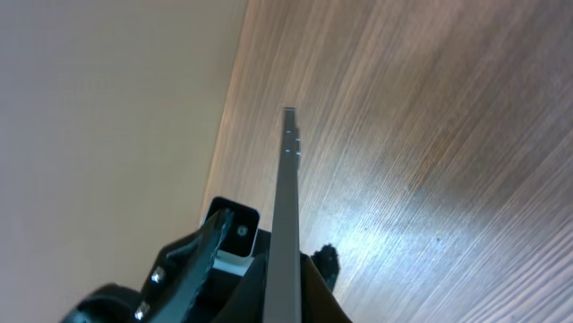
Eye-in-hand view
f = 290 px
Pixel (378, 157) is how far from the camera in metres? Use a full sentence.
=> The z-distance from the camera to pixel (378, 157) is 0.384 meters.
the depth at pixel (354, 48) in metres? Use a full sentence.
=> The camera sees pixel (354, 48) at a depth of 0.383 meters.
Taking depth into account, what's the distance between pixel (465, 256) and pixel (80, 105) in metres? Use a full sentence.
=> The estimated distance from pixel (80, 105) to pixel (465, 256) is 0.534 meters.
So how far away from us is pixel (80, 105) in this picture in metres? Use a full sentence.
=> The camera is separated from pixel (80, 105) by 0.404 meters.
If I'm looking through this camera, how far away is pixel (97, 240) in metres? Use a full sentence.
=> The distance between the camera and pixel (97, 240) comes out to 0.545 meters.
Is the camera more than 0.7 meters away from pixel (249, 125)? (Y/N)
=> N
